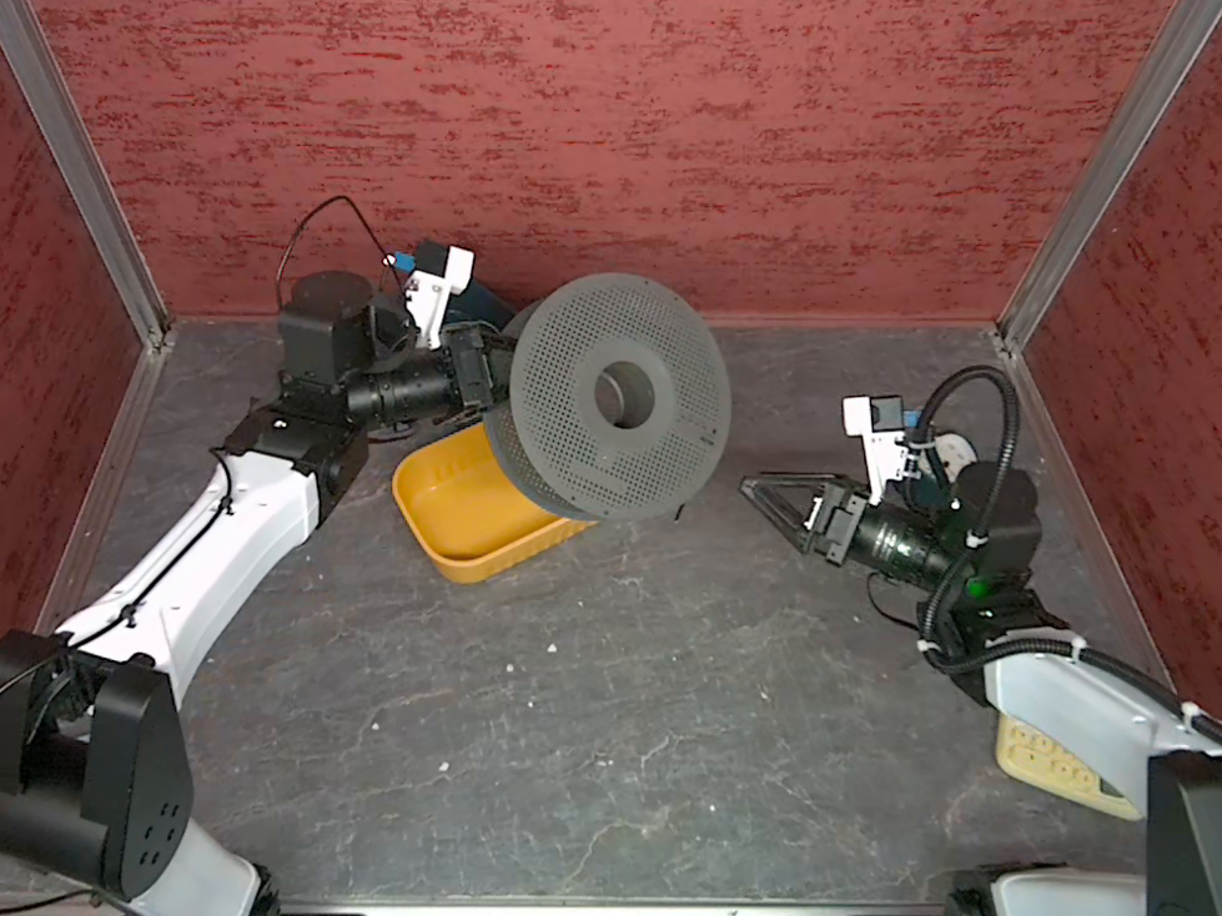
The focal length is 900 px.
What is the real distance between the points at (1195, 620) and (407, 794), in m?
0.820
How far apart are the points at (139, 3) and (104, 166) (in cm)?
23.4
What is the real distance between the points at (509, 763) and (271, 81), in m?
0.760
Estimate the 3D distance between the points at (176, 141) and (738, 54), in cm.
64.5
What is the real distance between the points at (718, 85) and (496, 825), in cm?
78.9
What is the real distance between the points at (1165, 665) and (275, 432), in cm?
97.1
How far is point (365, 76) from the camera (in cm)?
97.9
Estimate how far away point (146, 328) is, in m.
1.258
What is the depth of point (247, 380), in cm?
118.7
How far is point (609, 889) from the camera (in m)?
0.804
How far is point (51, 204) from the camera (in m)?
1.041
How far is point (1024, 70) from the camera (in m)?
0.976
